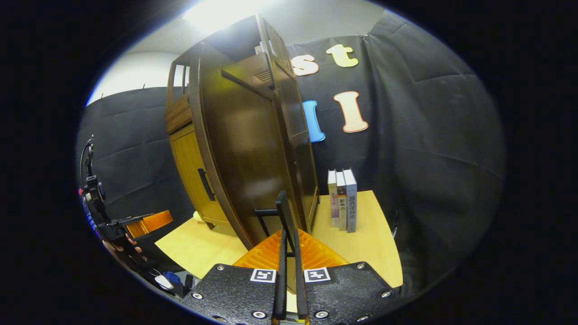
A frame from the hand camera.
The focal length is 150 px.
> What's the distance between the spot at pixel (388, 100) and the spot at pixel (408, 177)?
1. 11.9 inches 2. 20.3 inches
2
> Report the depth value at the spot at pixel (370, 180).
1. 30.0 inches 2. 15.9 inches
1
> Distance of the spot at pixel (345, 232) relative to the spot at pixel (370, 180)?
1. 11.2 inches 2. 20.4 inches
2
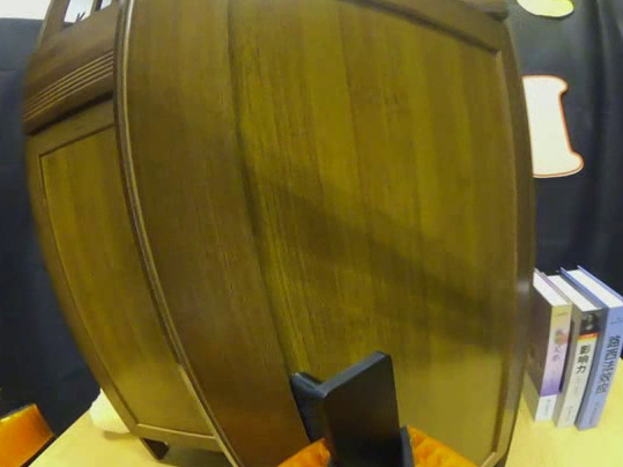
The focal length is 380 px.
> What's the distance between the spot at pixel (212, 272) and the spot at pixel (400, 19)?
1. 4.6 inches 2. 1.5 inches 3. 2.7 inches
1
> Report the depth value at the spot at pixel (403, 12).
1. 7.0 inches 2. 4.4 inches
2
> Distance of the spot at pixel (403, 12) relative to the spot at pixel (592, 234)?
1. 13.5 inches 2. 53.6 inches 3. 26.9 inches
3
